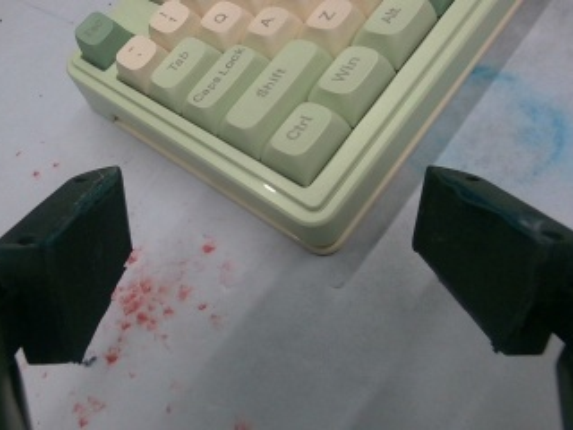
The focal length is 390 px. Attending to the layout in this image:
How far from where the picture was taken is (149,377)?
0.123m

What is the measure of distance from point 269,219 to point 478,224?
6.4cm

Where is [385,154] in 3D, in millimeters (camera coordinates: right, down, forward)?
(29, -18, 118)

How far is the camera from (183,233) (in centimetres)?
14.3

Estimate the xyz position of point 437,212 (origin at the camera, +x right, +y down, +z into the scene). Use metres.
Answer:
(0.035, -0.001, 0.093)

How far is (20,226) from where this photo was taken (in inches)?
2.73

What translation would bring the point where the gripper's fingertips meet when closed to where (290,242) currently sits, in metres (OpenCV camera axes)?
(0.006, 0.014, 0.023)

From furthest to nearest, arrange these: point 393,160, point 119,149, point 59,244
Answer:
point 119,149, point 393,160, point 59,244

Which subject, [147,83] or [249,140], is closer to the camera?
[249,140]

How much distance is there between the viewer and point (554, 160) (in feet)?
0.392

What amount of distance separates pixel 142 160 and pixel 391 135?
4.16 inches

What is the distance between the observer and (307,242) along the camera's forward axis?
4.78 inches

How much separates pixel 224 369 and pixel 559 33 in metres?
0.154

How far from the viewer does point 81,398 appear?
0.126 m

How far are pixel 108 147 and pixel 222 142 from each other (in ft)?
0.265

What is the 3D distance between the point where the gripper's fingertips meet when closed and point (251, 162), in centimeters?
1.8

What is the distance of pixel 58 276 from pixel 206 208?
0.081 meters

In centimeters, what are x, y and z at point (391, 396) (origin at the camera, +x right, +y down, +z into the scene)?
(2.7, 4.8, 10.4)

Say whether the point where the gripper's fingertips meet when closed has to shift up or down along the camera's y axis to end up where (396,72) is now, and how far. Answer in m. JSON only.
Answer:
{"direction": "up", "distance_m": 0.039}

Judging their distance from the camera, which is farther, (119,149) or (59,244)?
(119,149)

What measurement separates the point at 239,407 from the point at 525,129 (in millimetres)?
121

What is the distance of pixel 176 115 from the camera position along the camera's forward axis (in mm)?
134

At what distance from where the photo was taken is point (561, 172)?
0.118 meters

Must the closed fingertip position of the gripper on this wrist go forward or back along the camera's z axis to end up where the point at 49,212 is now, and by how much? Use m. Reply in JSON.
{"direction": "back", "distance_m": 0.033}

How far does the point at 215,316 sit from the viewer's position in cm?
12.6

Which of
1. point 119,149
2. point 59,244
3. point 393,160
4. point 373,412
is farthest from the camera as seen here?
point 119,149
